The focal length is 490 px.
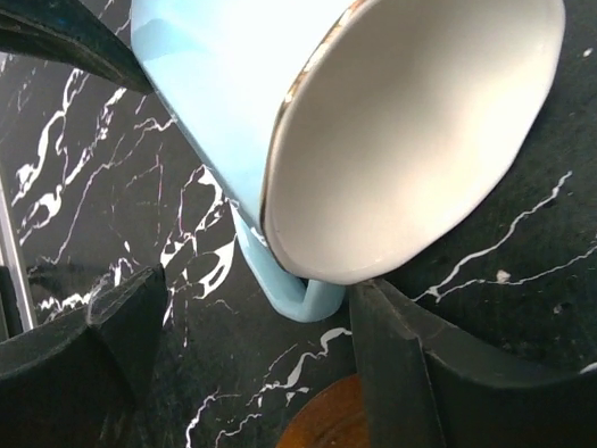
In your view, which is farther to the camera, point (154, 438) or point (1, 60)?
point (1, 60)

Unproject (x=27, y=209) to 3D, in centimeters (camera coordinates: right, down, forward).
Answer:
(-17.4, -0.9, 31.0)

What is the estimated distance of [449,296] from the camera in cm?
14.4

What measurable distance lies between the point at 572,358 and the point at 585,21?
89 millimetres

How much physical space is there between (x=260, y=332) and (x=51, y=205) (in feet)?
0.594

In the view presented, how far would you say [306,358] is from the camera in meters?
0.170

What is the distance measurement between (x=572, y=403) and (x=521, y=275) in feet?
0.313

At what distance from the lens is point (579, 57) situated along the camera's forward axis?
0.438 feet

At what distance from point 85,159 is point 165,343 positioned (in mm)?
127

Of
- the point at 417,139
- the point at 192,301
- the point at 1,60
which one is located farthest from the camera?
the point at 1,60

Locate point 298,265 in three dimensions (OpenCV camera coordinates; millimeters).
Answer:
(0, 9, 112)

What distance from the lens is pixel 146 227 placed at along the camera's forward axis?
9.20 inches

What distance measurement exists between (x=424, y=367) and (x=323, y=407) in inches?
3.16

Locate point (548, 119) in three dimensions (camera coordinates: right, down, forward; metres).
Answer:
(0.068, -0.028, 0.136)

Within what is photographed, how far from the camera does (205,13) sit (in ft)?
0.325

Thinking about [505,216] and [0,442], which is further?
[505,216]

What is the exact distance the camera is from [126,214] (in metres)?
0.245

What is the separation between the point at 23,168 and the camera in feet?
1.061

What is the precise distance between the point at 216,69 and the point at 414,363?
0.216 ft

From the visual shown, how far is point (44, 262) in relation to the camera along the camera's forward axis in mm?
286

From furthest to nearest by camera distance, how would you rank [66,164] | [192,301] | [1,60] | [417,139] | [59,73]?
[1,60], [59,73], [66,164], [192,301], [417,139]

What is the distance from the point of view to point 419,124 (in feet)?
0.377

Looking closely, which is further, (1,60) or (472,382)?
(1,60)
